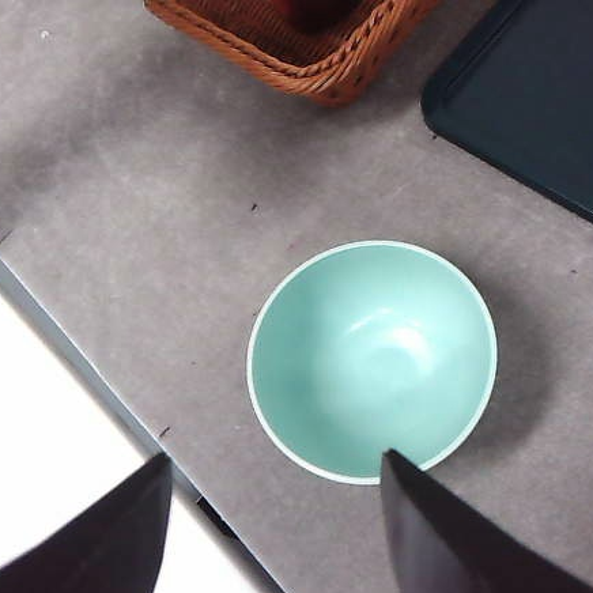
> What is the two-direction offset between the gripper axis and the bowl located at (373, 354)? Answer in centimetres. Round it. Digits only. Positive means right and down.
(+6, +7)
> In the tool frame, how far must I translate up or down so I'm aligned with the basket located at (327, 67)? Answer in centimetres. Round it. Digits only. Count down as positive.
-8
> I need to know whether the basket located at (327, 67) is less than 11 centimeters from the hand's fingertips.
No
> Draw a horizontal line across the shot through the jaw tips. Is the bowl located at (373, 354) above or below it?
Above
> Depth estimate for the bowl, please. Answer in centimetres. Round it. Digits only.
35
